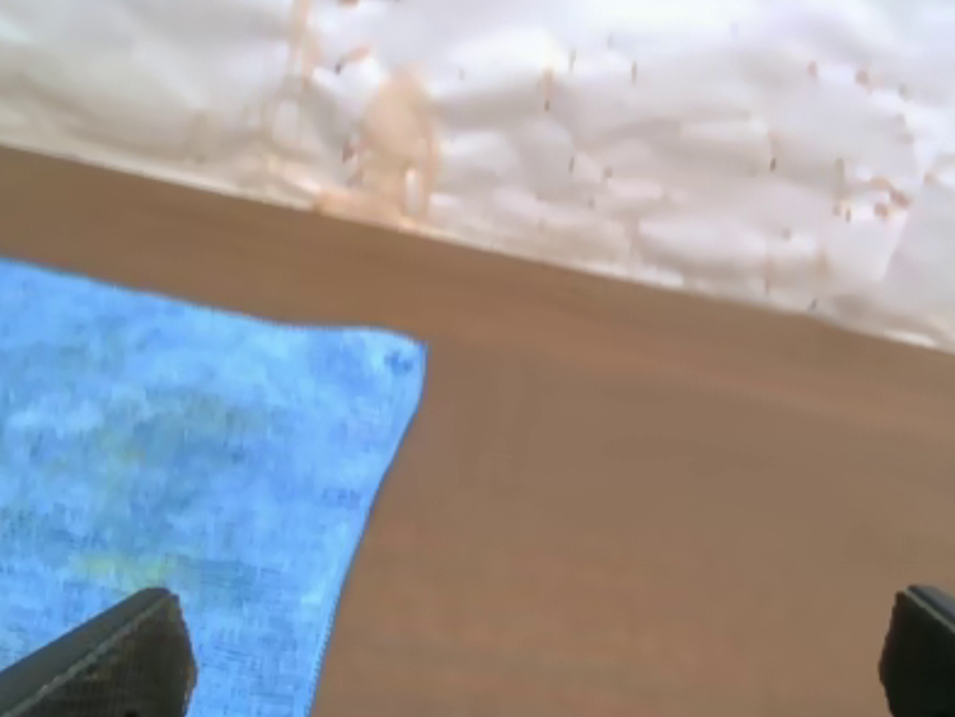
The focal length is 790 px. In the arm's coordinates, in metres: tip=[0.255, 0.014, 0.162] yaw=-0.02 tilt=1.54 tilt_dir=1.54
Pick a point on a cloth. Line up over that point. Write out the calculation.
Cloth: at (25, 518)
Spot straight below the gripper: below the image
Offset right in the image ≈ -0.170 m
Offset up in the image ≈ 0.155 m
Image right, in the arm's axes = (cos(yaw), sin(yaw)) = (cos(-0.02), sin(-0.02)) = (1.000, -0.020)
Image up, in the arm's axes = (-sin(yaw), cos(yaw)) = (0.020, 1.000)
Move = offset right × image right + offset up × image up = -0.170 × (1.000, -0.020) + 0.155 × (0.020, 1.000) = (-0.167, 0.158) m
Target = tip + move = (0.255, 0.014) + (-0.167, 0.158) = (0.088, 0.172) m
Length of the move = √((-0.167)² + 0.158²) = 0.230 m
Lined up to begin with (within 0.02 m)? 0.230 ≥ 0.02, so no
